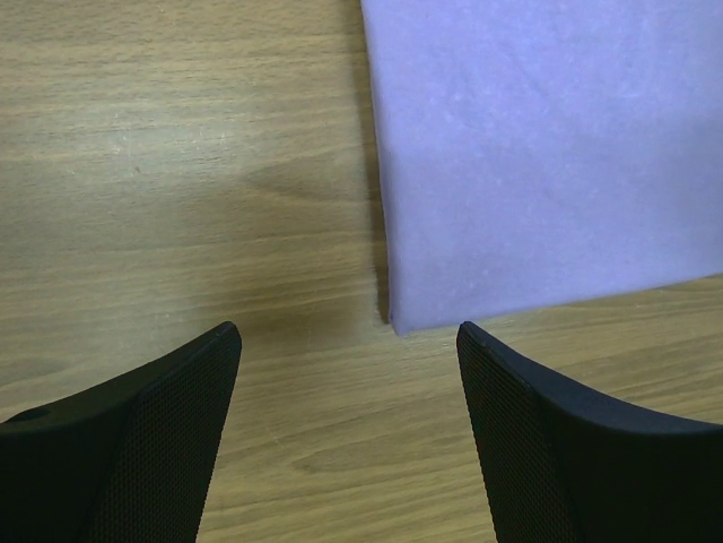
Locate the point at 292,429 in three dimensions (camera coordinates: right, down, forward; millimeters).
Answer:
(-34, 72, 209)

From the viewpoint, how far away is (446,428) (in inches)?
8.98

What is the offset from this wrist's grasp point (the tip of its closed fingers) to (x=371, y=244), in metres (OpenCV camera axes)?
(0.009, -0.033, 0.049)

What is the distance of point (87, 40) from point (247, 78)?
0.188 feet

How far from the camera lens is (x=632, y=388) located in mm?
249

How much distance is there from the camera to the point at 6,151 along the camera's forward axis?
161mm

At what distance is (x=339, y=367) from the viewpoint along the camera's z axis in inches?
8.18

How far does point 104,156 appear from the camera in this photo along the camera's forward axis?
0.17m

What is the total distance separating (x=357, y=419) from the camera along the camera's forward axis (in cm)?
21.6

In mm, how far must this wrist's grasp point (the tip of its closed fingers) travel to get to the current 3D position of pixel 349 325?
55

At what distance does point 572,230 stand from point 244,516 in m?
0.21

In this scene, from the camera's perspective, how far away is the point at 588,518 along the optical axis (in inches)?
2.60

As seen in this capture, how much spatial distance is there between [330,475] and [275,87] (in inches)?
7.11

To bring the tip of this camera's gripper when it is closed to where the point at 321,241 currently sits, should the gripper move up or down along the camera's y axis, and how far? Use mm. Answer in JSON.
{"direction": "up", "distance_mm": 34}

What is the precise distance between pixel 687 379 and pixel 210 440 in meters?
0.27

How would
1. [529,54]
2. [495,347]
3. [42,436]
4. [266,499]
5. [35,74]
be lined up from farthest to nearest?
[266,499] → [529,54] → [35,74] → [495,347] → [42,436]

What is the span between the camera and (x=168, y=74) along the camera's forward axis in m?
0.17

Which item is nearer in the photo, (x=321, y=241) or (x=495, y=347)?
(x=495, y=347)

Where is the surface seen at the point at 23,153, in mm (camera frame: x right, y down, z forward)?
(-127, -46, 162)

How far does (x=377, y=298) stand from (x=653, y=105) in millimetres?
160

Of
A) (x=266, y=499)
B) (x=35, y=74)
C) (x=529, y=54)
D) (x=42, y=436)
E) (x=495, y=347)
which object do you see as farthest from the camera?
(x=266, y=499)

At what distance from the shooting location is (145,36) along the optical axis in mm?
163

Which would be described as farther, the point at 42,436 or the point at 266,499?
the point at 266,499

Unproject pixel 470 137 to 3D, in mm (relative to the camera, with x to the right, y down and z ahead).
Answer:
(46, -60, 190)

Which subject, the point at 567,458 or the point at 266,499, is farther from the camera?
the point at 266,499

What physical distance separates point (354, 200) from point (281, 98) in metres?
0.05

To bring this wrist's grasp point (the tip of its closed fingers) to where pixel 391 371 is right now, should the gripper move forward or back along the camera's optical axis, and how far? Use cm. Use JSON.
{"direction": "forward", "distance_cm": 6.5}
